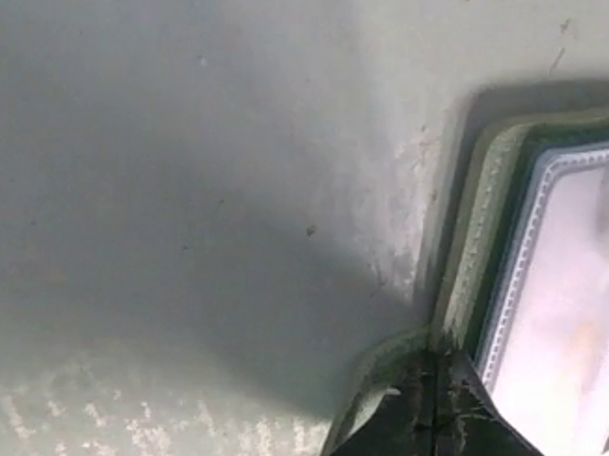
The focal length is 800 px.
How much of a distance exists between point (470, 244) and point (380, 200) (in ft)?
0.071

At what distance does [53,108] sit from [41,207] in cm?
1.2

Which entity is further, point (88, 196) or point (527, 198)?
point (527, 198)

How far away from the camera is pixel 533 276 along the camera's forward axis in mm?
141

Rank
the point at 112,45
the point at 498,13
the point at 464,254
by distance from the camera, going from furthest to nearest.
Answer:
1. the point at 464,254
2. the point at 498,13
3. the point at 112,45

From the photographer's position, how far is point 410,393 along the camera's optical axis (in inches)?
4.56

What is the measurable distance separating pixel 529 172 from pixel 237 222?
50 mm

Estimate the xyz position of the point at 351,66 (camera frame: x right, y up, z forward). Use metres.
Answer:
(0.007, 0.021, 0.108)

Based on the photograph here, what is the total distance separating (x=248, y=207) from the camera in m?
0.113

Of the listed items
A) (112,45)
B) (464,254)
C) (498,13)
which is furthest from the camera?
(464,254)

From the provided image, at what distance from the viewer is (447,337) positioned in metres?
0.145

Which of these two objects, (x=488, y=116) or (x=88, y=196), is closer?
(x=88, y=196)

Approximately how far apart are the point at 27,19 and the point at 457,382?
75mm

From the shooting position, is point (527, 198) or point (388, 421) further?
point (527, 198)

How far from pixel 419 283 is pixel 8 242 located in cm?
6.7

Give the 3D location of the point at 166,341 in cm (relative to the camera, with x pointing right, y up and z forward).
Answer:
(-1.9, -1.6, 11.9)

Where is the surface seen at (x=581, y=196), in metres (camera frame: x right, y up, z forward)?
(0.049, 0.006, 0.136)

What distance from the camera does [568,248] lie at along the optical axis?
0.465 ft

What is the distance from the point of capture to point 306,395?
140mm

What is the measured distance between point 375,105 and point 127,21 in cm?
3.6

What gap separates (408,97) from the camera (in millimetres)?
116

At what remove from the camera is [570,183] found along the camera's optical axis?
13.3 centimetres

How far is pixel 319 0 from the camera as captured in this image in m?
0.101
